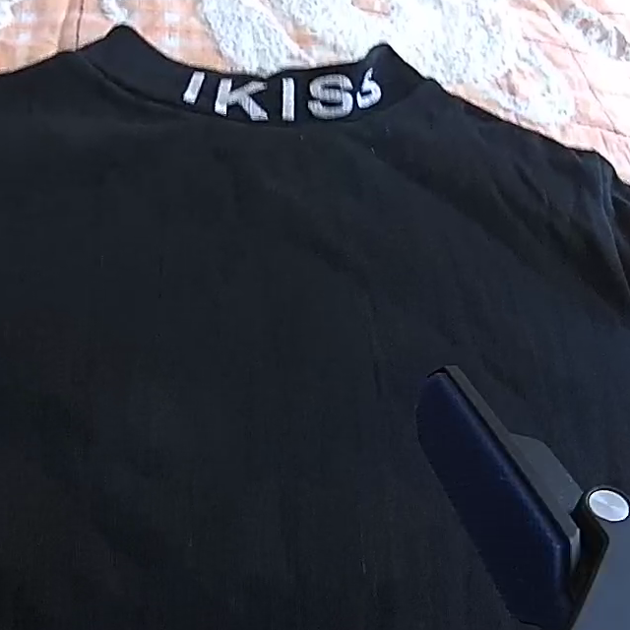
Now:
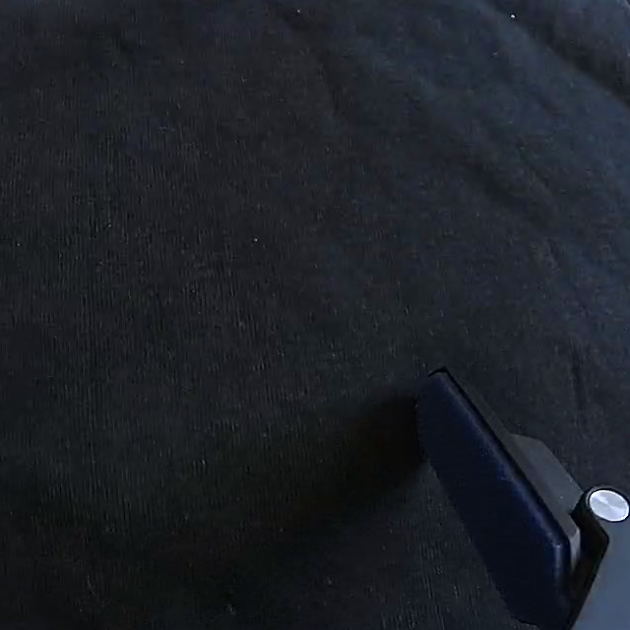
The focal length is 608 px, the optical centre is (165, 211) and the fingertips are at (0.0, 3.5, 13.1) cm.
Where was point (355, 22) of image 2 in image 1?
[260, 157]
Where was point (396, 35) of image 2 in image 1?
[285, 167]
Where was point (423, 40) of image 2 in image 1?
[303, 169]
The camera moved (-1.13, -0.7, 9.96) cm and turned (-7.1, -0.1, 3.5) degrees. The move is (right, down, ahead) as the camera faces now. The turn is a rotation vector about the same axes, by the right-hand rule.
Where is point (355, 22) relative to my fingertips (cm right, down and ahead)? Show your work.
Same point in image 1: (260, 157)
Lens distortion: too large to triangulate
Depth: about 13.8 cm
Right of the camera: about 4.6 cm
Down from the camera: about -4.6 cm
From the fingertips = (right, down, depth) - fingertips = (4.6, -4.6, 13.8) - (0.0, 3.5, 13.1) = (4.6, -8.1, 0.7) cm
Is that point where the fingertips would close? no
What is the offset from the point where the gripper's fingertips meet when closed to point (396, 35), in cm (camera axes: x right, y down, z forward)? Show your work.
Same point in image 1: (285, 167)
Lens distortion: too large to triangulate
Depth: about 13.7 cm
Right of the camera: about 5.6 cm
Down from the camera: about -4.3 cm
From the fingertips = (right, down, depth) - fingertips = (5.6, -4.3, 13.7) - (0.0, 3.5, 13.1) = (5.6, -7.8, 0.6) cm
Is that point where the fingertips would close? no
